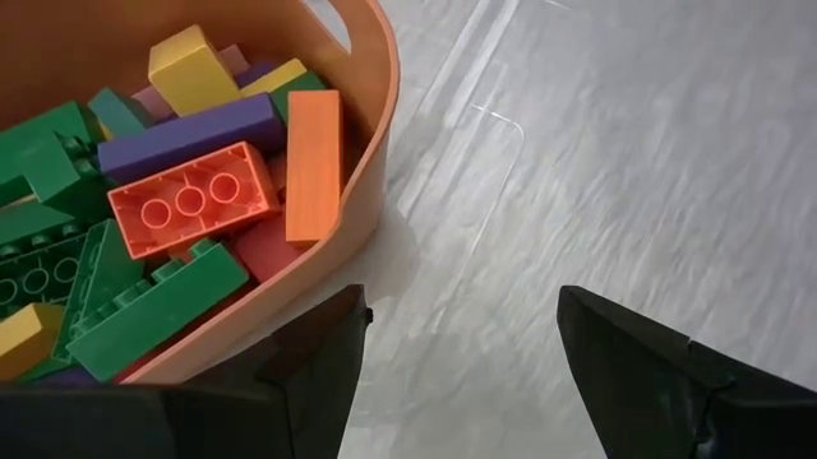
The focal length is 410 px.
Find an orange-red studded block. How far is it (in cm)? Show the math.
Position in the image: (193, 211)
Opposite edges: (121, 229), (267, 174)
Apparent span = √((267 − 121)² + (229 − 174)²) = 156 px
Real span ≈ 6.6 cm
Distance from the camera = focal length × real span / apparent span = 410 × 6.6 / 156 = 17.3 cm
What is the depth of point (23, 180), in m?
0.20
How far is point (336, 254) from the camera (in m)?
0.19
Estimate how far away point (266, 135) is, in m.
0.19
